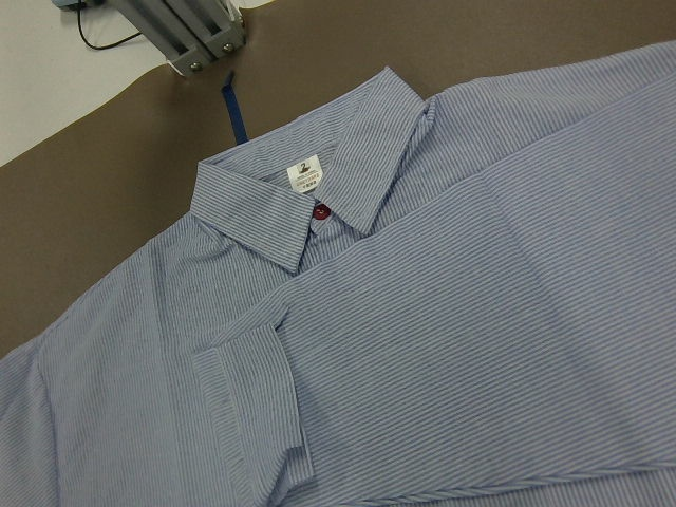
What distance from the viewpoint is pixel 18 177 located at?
47.7 cm

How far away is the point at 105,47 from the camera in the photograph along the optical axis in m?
0.654

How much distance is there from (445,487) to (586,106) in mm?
242

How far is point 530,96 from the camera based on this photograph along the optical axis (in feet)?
1.032

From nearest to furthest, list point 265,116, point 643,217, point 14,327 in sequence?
point 643,217 → point 265,116 → point 14,327

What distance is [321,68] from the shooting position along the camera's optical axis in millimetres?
385

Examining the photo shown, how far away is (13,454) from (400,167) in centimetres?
37.5

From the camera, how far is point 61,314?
0.410 meters

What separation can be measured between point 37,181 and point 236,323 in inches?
10.80

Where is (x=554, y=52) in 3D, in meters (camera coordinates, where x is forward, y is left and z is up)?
(0.323, -0.142, 0.132)

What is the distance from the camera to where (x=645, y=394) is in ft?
0.813

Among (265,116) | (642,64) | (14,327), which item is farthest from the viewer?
(14,327)

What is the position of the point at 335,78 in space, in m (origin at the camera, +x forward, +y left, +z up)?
(0.378, 0.003, 0.134)

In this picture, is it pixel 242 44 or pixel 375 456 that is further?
pixel 242 44

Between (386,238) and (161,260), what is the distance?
0.184 m

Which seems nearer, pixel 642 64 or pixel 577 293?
pixel 577 293

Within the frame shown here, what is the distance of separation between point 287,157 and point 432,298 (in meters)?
0.156

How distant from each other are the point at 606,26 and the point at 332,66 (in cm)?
19.1

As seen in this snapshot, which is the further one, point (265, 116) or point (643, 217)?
point (265, 116)

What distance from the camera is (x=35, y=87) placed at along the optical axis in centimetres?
68.3

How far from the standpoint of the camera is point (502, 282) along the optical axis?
0.290m

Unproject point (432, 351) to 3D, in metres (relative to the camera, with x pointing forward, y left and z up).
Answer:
(0.294, -0.056, -0.060)

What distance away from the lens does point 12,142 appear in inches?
26.23
